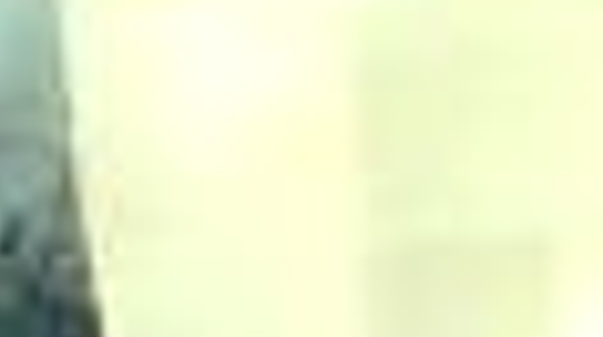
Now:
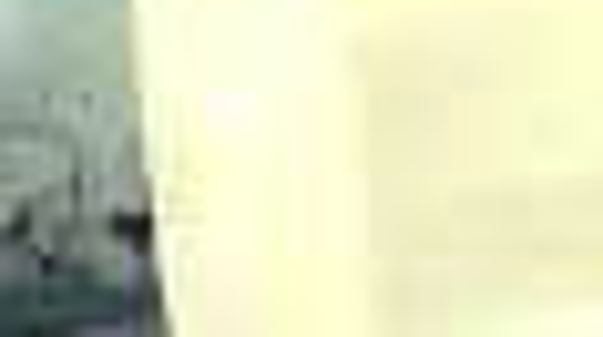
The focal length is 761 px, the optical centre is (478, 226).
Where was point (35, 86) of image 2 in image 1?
[23, 94]
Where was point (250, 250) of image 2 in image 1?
[182, 302]
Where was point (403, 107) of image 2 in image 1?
[320, 156]
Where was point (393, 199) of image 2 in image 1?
[314, 252]
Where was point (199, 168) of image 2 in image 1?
[130, 217]
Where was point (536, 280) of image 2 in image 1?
out of view
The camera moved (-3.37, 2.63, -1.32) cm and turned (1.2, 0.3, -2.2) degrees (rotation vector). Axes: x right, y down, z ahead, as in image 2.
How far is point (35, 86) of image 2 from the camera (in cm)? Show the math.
Same point in image 1: (23, 94)
Lens distortion: too large to triangulate
Depth: about 169.3 cm
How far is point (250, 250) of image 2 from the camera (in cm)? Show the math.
Same point in image 1: (182, 302)
Lens distortion: too large to triangulate
Depth: about 35.9 cm
